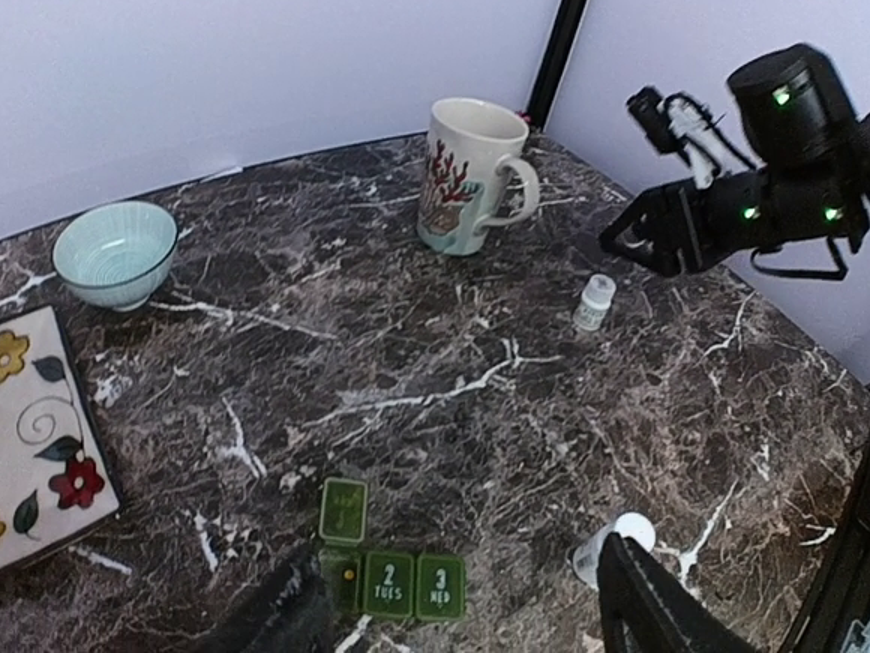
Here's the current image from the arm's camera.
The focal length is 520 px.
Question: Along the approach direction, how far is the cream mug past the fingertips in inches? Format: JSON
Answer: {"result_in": 15.9}

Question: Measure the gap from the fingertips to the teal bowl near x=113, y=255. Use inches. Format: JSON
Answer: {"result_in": 16.7}

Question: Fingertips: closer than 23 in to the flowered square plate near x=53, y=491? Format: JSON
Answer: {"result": true}

